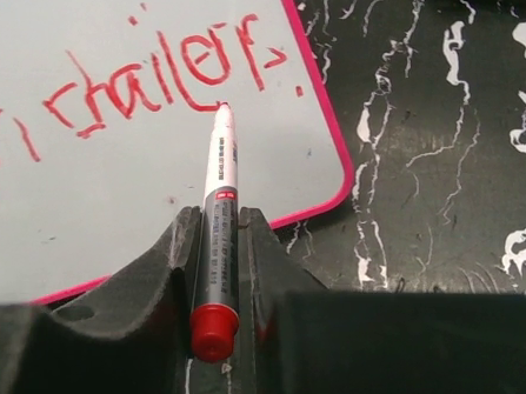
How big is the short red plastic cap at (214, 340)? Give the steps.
Real size ≈ 1.1 cm
Endpoints: (214, 304), (214, 361)
Size in pixels = 361 − 304 = 57 px
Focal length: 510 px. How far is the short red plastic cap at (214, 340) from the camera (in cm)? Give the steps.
Depth = focal length × real size ÷ size in pixels = 510 × 1.1 ÷ 57 = 9.8 cm
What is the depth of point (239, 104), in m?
0.29
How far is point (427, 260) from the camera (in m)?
0.32
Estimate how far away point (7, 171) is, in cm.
30.9
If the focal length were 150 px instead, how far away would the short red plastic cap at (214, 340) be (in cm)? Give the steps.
Depth = focal length × real size ÷ size in pixels = 150 × 1.1 ÷ 57 = 2.9 cm
